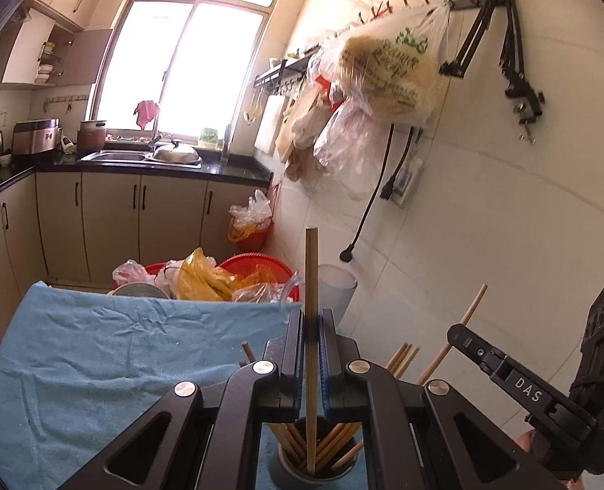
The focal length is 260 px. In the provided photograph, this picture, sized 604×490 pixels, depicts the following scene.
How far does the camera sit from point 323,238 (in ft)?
2.737

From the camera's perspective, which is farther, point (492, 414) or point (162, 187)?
point (162, 187)

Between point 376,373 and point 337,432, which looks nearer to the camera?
point 376,373

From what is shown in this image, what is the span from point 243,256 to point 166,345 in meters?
0.575

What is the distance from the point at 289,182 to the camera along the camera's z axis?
3.673ft

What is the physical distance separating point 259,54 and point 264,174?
0.940 metres

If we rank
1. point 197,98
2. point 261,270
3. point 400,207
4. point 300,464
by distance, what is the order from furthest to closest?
point 197,98 → point 261,270 → point 400,207 → point 300,464

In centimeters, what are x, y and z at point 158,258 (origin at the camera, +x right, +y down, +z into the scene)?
(-82.5, 7.5, 129.6)

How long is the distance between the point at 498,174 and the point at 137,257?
157.9cm

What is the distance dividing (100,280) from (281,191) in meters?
1.227

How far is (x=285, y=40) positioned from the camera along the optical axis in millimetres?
1416

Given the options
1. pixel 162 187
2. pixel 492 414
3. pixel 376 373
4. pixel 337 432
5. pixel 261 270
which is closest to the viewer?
pixel 376 373

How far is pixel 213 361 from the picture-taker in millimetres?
367

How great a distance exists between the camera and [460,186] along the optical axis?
1.340ft

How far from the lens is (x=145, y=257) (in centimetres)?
125.9

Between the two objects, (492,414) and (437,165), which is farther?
(437,165)

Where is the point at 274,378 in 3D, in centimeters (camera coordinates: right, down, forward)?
(-0.9, 4.4, 7.6)

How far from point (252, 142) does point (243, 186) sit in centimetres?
53.9

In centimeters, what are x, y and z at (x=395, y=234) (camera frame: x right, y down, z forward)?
(21.4, -2.6, 56.1)

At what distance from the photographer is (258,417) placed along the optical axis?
6.6 centimetres

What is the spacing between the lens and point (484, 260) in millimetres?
358

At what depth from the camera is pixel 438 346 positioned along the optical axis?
42.2cm

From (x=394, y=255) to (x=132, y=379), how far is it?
1.863 feet
